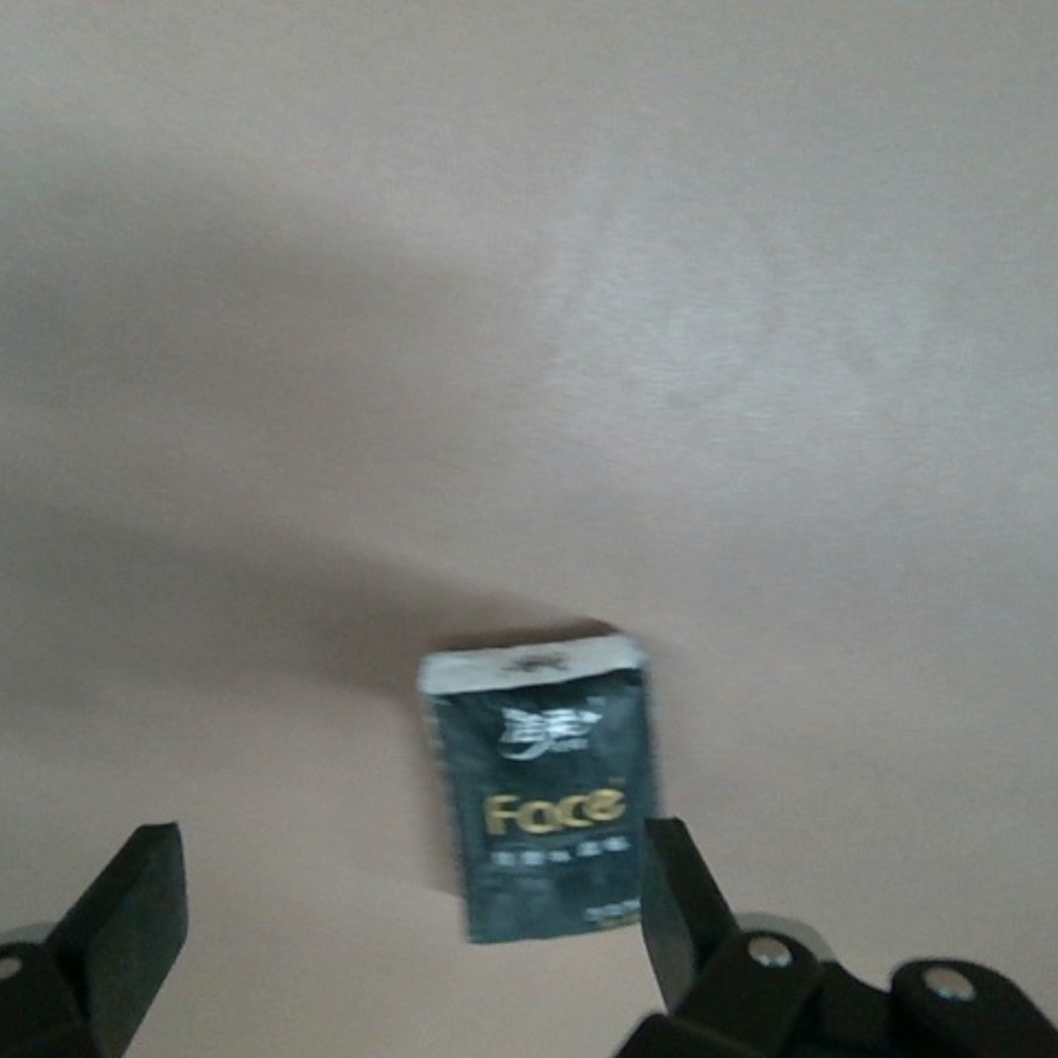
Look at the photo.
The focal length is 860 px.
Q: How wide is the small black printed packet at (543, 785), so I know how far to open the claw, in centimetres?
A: approx. 4.9 centimetres
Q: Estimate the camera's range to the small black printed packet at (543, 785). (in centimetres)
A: approx. 19.6 centimetres
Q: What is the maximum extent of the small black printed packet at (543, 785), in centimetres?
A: approx. 7.1 centimetres
